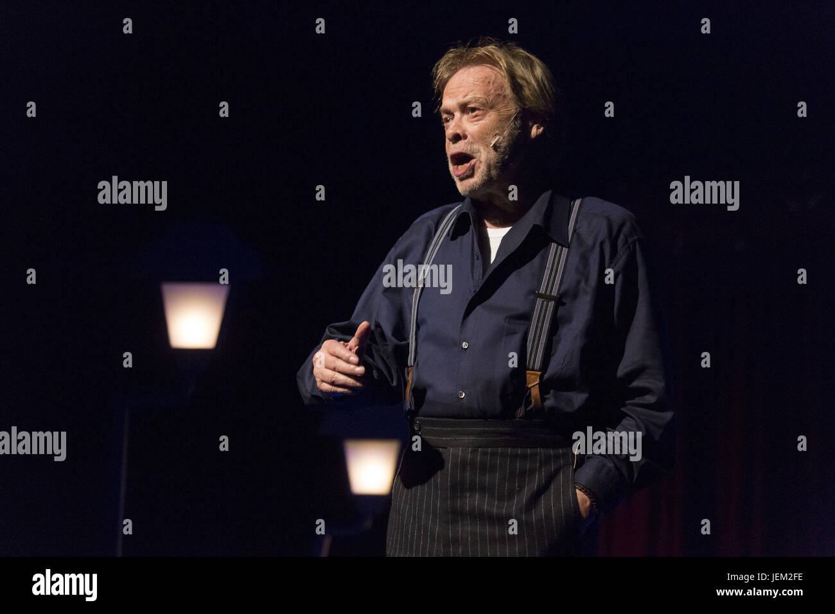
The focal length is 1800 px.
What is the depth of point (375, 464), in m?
6.066
